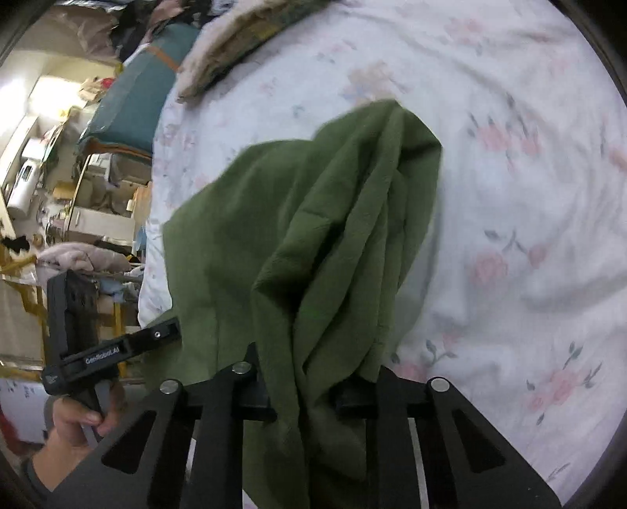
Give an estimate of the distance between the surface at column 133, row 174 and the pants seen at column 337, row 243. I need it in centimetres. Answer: My estimate is 102.8 cm.
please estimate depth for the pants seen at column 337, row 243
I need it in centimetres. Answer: I'd say 8.4 cm.
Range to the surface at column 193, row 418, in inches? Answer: Somewhere near 2.6 in.
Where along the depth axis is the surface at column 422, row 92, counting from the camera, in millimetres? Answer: Approximately 125 mm.
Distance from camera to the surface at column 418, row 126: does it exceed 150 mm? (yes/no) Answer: No.
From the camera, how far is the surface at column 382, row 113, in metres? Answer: 0.088 m or so.
